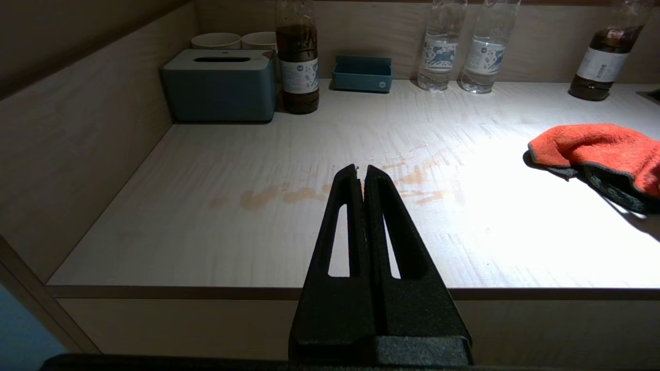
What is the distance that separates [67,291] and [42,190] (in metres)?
0.10

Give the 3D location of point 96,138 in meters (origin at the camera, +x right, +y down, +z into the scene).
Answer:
(-0.259, -0.057, 0.370)

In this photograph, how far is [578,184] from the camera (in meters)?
0.44

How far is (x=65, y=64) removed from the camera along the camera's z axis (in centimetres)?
33.0

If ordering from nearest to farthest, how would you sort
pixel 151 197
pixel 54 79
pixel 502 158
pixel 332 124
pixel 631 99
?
pixel 54 79, pixel 151 197, pixel 502 158, pixel 332 124, pixel 631 99

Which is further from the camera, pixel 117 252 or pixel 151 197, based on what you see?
pixel 151 197

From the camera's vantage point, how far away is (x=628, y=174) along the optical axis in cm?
39.5

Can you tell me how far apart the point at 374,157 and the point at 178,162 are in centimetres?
27.4

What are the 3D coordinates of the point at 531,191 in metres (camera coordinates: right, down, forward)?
(0.256, 0.002, 0.425)

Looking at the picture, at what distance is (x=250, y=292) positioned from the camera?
0.31 meters

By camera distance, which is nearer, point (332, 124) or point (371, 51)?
point (332, 124)

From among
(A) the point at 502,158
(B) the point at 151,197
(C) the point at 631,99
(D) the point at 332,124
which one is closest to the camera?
(B) the point at 151,197

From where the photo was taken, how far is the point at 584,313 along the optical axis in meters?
0.34

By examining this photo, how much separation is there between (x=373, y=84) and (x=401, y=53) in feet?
0.34

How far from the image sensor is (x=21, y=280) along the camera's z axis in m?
0.29

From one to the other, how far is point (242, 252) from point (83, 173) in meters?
0.19

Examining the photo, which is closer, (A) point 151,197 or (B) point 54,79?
(B) point 54,79

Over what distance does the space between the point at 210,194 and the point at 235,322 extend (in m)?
0.16

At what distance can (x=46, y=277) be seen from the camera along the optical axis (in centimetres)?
30.9

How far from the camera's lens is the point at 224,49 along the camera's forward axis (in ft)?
1.86

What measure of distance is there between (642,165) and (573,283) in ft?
0.67

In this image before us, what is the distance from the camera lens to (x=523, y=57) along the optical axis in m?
0.69

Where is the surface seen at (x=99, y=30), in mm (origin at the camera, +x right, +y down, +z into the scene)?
(-272, -188, 393)
